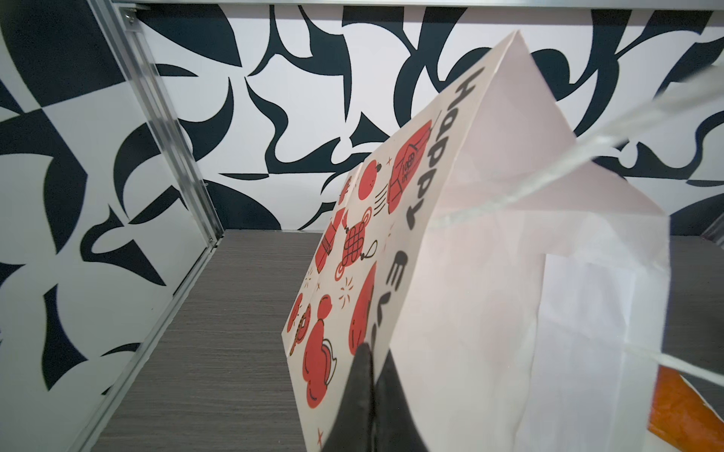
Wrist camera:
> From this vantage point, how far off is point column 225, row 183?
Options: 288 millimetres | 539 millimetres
539 millimetres
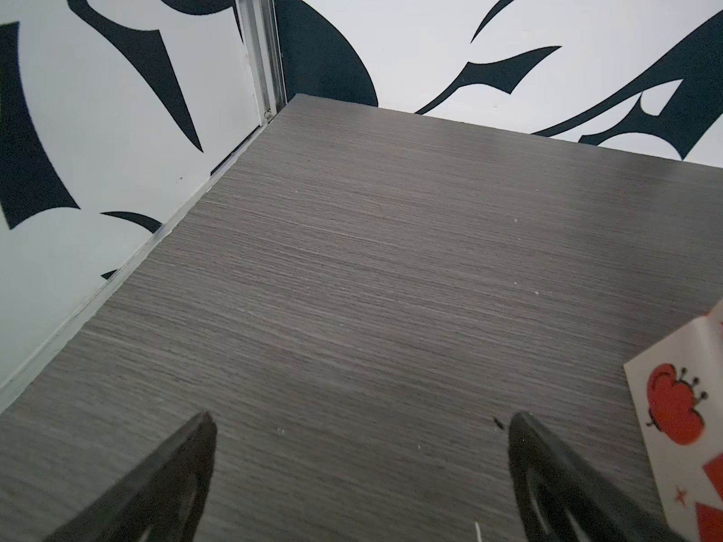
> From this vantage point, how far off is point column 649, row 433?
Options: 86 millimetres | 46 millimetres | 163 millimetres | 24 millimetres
163 millimetres
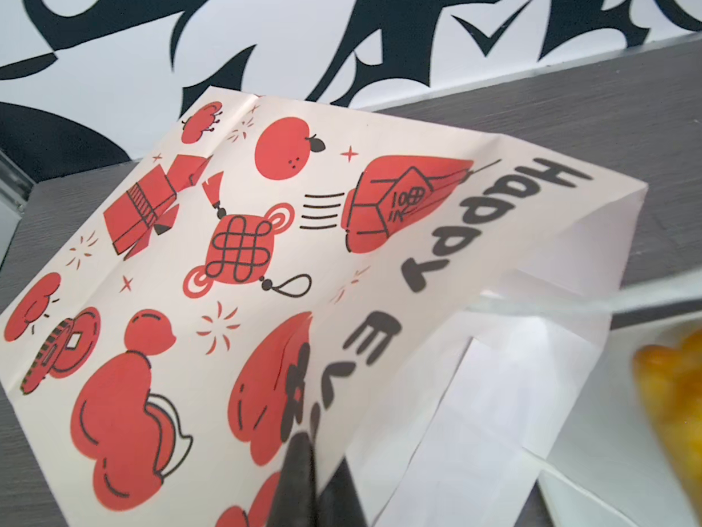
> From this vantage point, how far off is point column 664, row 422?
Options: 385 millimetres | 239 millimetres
239 millimetres
